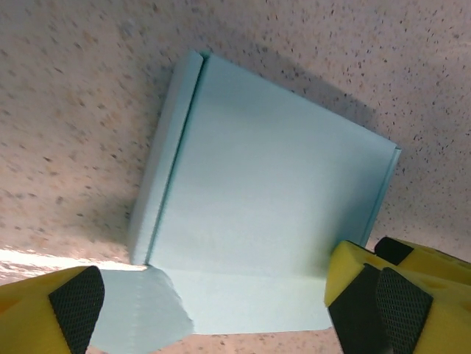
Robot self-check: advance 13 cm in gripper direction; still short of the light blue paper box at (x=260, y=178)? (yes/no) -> no
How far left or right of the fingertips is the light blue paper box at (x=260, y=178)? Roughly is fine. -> It's 1 cm right.
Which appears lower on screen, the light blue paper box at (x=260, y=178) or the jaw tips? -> The jaw tips are lower in the image.
